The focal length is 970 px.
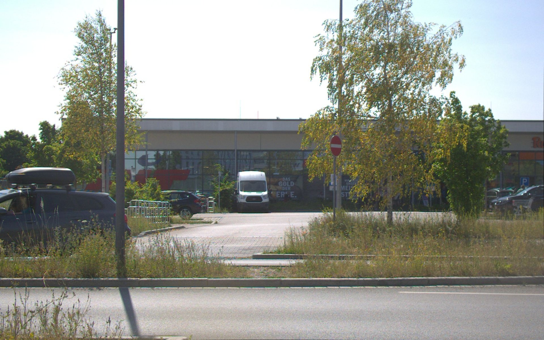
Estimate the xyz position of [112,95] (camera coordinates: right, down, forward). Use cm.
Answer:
(-491, -218, 3018)

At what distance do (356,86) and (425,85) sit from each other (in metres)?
2.18

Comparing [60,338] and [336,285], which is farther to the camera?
[336,285]

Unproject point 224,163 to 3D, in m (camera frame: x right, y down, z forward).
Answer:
(-3.48, -0.25, 74.08)

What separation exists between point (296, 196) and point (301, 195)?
1578 millimetres

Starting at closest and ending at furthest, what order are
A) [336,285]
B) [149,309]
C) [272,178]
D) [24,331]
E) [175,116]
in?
[24,331] → [149,309] → [336,285] → [272,178] → [175,116]

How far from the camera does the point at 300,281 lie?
13890 millimetres

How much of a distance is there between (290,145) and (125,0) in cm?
5900

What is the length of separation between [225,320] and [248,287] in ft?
9.41

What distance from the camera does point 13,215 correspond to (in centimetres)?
1829

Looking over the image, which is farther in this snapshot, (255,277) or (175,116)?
(175,116)

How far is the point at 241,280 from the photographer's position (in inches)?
546

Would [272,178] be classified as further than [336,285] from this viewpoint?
Yes

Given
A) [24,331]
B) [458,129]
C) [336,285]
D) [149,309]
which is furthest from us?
[458,129]

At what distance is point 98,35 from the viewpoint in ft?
98.2

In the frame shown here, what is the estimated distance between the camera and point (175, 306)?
11967mm

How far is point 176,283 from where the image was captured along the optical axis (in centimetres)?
1386

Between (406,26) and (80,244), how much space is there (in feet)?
57.6

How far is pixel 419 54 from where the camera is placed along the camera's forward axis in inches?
1133

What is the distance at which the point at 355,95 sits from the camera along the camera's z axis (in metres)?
28.9

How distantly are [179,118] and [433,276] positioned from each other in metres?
56.1

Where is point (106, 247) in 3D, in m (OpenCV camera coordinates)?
(-2.39, 1.18, 14.24)

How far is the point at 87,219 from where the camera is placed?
1560cm
